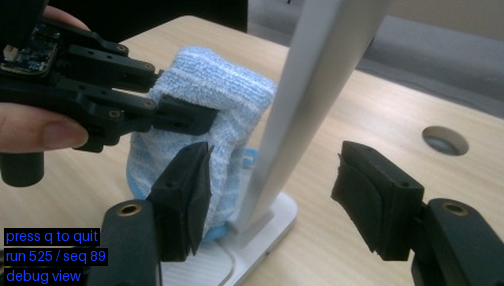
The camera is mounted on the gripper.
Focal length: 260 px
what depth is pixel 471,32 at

115.6 centimeters

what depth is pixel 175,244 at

7.0 centimeters

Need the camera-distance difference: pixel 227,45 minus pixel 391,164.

39.3 centimeters

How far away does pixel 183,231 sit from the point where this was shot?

7.0 centimeters

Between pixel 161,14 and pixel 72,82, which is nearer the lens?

pixel 72,82

